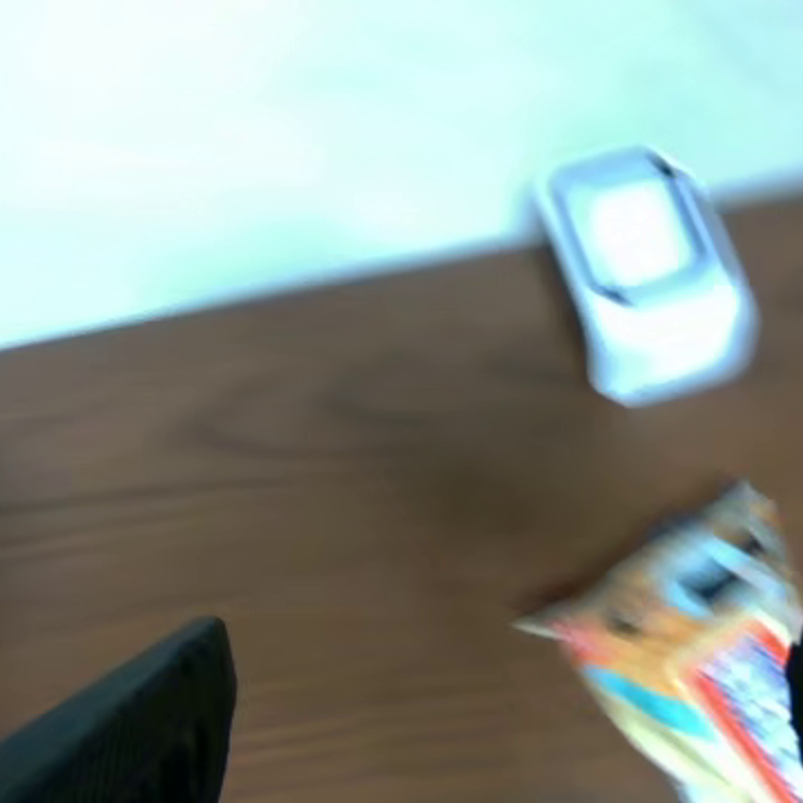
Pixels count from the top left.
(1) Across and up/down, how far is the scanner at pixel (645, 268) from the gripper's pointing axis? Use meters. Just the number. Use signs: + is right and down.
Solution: [0.079, 0.040]
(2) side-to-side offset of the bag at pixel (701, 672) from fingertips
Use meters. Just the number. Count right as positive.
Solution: 0.081
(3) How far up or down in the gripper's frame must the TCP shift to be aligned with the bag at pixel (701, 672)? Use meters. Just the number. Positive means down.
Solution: 0.157
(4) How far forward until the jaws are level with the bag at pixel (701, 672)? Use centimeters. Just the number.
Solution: 14.6
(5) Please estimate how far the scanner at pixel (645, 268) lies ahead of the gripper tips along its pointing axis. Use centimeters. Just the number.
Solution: 32.8
